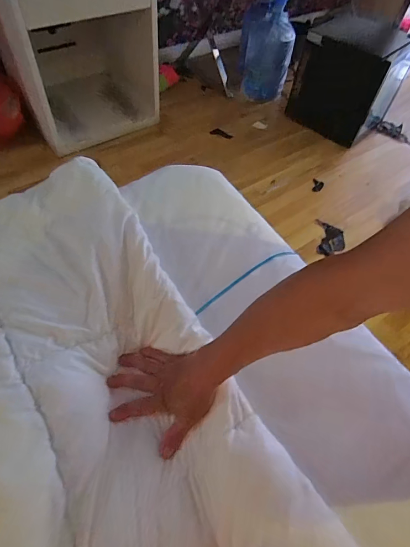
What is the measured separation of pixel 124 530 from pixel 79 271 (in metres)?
0.37

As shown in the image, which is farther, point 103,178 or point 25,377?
point 103,178

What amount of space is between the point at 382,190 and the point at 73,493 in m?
1.68

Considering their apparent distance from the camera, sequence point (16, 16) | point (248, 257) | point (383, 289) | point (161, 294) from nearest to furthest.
point (383, 289) → point (161, 294) → point (248, 257) → point (16, 16)

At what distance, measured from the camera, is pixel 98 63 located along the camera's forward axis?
1539 millimetres

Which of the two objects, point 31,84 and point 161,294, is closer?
point 161,294

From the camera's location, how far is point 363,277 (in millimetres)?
322

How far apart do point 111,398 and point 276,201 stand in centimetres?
122.0

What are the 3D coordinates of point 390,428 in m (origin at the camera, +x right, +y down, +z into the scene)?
(0.276, 0.228, 0.541)

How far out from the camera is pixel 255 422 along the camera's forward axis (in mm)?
516

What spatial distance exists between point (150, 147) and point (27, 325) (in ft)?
4.66

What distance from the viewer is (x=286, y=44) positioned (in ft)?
5.72

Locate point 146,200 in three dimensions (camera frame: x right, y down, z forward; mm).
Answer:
(-129, -162, 725)

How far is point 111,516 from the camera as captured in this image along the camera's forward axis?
0.44 m

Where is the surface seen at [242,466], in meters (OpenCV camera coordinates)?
(0.050, 0.260, 0.489)

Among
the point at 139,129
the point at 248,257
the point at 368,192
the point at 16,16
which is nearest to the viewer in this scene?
the point at 248,257

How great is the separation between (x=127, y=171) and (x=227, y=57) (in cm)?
139.7

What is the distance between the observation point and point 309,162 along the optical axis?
5.535ft

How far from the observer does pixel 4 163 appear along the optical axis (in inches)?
56.15

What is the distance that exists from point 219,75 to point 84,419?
228.8 cm

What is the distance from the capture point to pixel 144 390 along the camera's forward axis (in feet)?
1.81

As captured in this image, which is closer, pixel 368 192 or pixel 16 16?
pixel 16 16

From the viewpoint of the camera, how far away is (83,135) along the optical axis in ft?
5.72
